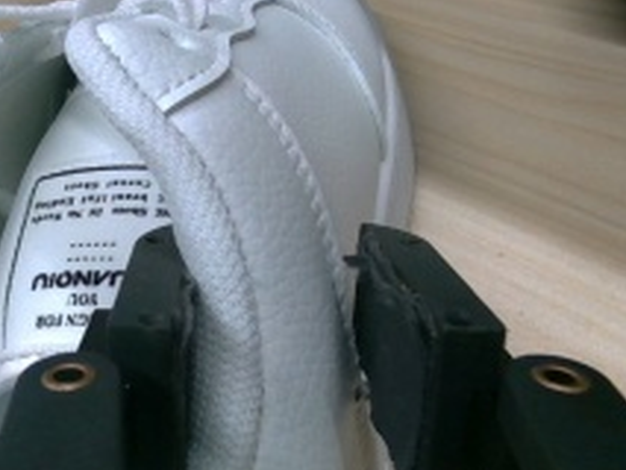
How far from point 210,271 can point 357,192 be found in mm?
66

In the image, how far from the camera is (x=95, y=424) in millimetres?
59

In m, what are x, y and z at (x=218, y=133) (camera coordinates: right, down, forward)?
(-0.014, -0.015, 0.092)

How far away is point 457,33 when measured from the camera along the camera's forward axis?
23.3cm

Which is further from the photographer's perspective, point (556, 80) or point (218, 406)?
point (556, 80)

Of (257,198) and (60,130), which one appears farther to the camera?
(60,130)

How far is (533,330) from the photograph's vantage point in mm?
162

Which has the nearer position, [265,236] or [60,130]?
[265,236]

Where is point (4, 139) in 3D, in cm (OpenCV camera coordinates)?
(-6.4, -2.0, 12.5)

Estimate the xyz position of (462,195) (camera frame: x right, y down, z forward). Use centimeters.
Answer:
(4.2, -1.1, 19.1)

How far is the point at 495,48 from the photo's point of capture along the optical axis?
224mm

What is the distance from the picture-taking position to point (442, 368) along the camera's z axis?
7.3cm

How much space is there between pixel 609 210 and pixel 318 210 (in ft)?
0.359

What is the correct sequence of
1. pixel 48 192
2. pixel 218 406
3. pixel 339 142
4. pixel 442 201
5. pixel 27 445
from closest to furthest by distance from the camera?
pixel 27 445, pixel 218 406, pixel 48 192, pixel 339 142, pixel 442 201

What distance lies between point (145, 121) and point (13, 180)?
0.056m

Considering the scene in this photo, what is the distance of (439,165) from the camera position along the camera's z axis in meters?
0.199

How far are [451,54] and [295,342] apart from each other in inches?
6.61

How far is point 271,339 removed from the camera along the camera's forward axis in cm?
8.5

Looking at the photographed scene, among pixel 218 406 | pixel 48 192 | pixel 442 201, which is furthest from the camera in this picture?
pixel 442 201

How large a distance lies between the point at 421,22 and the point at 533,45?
4.2 centimetres

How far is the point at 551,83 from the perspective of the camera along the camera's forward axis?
209mm

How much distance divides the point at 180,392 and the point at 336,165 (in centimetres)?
7.3

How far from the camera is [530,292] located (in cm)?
16.8
